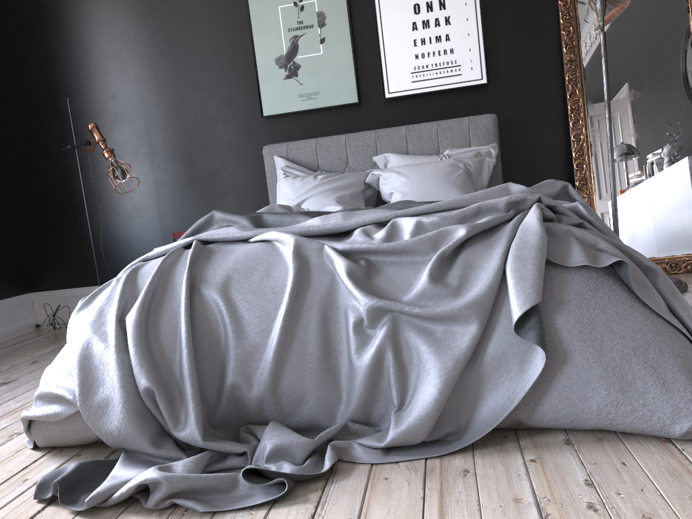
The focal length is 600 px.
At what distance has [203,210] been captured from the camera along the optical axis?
4.96 metres

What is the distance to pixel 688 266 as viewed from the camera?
422 cm

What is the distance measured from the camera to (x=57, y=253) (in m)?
5.21

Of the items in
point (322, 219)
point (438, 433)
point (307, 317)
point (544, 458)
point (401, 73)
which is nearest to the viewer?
point (544, 458)

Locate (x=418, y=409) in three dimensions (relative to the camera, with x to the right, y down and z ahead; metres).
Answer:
(0.22, 0.42, 1.82)

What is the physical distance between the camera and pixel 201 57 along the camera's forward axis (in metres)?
4.79

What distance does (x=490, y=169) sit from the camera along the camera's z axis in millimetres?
4113

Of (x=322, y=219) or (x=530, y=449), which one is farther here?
(x=322, y=219)

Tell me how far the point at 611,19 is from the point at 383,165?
1.91m

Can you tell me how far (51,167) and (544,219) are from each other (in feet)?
14.6

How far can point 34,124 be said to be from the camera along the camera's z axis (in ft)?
16.7

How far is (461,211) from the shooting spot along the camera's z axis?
2136 millimetres

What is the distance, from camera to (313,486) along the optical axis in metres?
1.69

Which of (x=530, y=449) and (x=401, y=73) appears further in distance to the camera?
(x=401, y=73)

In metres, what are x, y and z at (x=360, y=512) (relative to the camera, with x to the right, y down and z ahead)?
(0.04, 0.62, 1.53)

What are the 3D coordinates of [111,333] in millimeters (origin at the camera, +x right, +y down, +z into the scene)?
(-799, 212, 2044)

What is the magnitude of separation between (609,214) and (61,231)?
175 inches

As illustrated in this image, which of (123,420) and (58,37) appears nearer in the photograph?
(123,420)

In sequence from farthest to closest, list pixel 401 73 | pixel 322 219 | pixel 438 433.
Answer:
pixel 401 73 > pixel 322 219 > pixel 438 433

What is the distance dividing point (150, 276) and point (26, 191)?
3602 millimetres

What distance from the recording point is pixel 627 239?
430cm

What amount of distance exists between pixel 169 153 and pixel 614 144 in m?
3.44

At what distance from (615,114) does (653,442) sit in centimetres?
320
